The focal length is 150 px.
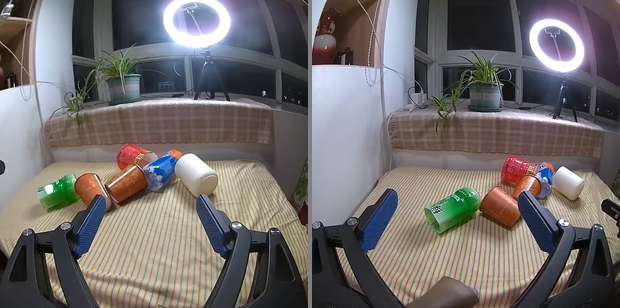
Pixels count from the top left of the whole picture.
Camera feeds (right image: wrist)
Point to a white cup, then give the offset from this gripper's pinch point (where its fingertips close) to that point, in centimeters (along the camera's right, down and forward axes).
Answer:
(568, 182), offset (30.6, 5.3, 20.8)

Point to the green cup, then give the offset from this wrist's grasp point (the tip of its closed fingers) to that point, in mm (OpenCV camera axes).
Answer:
(452, 211), offset (-16, 81, 140)

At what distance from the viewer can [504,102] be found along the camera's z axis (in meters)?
1.15

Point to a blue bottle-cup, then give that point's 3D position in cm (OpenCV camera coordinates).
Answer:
(546, 180), at (21.6, 7.1, 34.5)

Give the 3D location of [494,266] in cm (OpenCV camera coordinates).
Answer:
(5.5, 20.0, 19.9)

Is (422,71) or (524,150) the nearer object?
(524,150)

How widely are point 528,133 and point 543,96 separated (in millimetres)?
903

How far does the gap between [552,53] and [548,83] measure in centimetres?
74.8

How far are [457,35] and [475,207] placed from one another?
1290 mm

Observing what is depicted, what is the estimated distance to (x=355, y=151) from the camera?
0.36 meters

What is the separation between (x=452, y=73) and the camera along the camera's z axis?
3.605ft

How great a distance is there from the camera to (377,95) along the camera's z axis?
0.43 m

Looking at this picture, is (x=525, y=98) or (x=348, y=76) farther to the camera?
(x=525, y=98)

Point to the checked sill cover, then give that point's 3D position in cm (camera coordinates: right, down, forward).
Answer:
(503, 135), at (12.8, -6.2, 48.2)

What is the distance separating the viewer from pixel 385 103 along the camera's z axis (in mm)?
480

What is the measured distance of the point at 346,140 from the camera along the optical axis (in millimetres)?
311

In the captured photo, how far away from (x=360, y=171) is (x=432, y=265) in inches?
14.32

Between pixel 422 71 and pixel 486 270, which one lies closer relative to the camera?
pixel 486 270

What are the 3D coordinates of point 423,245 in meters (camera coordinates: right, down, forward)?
(-0.080, 0.182, 0.238)

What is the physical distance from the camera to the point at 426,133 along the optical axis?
1.639 ft

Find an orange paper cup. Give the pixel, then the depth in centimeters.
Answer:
(499,209), 28.0 centimeters

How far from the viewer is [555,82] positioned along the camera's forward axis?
1031 millimetres

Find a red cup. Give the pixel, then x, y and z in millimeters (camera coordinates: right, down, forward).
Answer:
[516,169], at (143, 45, 394)
